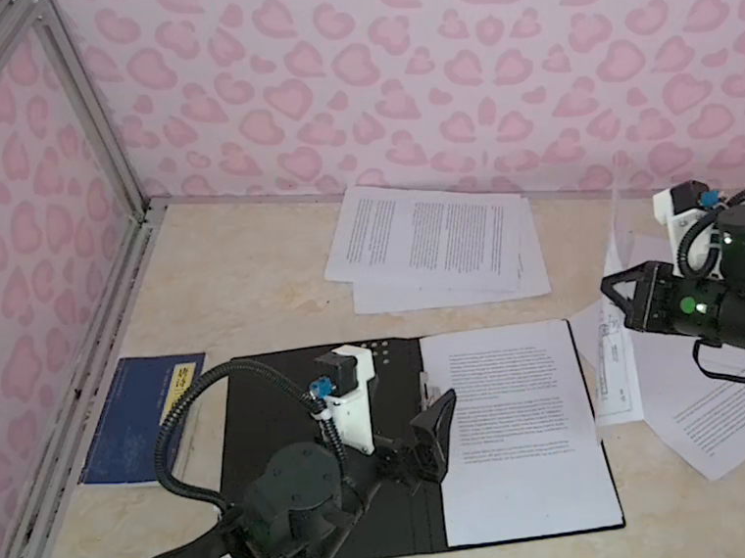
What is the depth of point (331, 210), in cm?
122.9
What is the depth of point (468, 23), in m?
1.03
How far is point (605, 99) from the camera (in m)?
1.13
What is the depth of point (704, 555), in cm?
86.1
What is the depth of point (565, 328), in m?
1.05
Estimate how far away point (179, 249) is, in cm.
118.4
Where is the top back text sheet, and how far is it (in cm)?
(379, 237), 118.0 cm
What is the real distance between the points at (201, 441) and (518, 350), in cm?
44.1
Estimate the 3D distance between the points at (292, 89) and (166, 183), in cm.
31.3
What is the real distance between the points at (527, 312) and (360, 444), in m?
0.48
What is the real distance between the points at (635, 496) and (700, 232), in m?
0.40
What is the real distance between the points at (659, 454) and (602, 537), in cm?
13.5
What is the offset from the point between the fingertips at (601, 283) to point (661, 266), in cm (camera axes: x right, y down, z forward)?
3.3, -1.9, -10.5
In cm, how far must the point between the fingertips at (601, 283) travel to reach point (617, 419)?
14.1
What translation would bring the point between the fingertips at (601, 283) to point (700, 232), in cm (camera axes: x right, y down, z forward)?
6.5, -5.0, -11.7
